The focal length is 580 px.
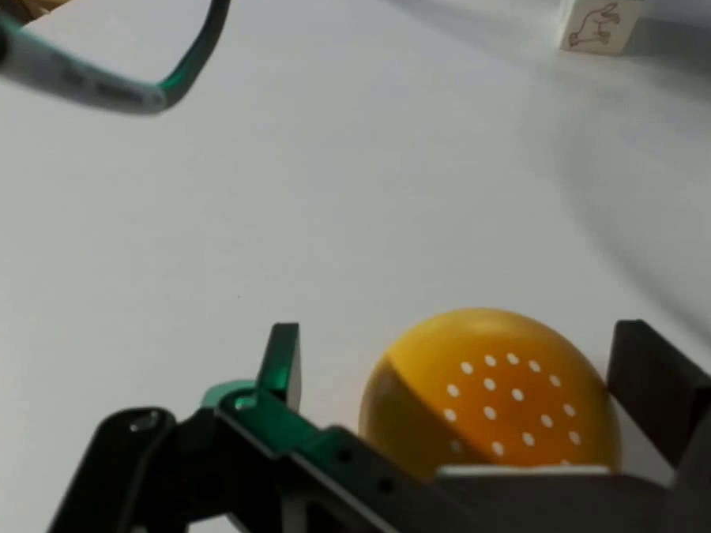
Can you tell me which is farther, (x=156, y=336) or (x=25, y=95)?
(x=25, y=95)

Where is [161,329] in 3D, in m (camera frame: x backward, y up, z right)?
(-0.219, -0.024, -0.074)

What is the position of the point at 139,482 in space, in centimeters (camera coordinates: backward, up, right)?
(-9.1, -3.4, -3.4)

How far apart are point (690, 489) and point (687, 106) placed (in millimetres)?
227

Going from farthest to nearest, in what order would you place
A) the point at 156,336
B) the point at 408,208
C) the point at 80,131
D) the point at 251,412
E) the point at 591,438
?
the point at 80,131 > the point at 408,208 > the point at 156,336 > the point at 591,438 > the point at 251,412

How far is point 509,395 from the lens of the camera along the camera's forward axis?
151 mm

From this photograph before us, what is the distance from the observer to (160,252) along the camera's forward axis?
0.769ft

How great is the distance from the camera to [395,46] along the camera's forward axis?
0.923ft

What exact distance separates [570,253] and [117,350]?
17.8cm

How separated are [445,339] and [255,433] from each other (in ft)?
0.241

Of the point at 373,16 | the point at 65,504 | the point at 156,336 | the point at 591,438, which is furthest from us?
the point at 373,16

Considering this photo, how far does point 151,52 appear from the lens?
0.932 feet

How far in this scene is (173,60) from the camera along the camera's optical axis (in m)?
0.281

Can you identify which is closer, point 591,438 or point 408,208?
point 591,438

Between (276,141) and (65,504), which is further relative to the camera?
(276,141)

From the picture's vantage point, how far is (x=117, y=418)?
0.107 meters

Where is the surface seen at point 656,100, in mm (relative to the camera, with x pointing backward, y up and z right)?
(-262, 74, 135)

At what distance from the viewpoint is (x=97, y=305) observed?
225mm

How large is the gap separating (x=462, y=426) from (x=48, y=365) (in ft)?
0.514

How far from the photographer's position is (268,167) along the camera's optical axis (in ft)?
0.824

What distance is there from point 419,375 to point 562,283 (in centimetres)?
9.3

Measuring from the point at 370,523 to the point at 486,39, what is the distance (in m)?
0.257

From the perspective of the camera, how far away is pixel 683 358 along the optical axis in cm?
13.3
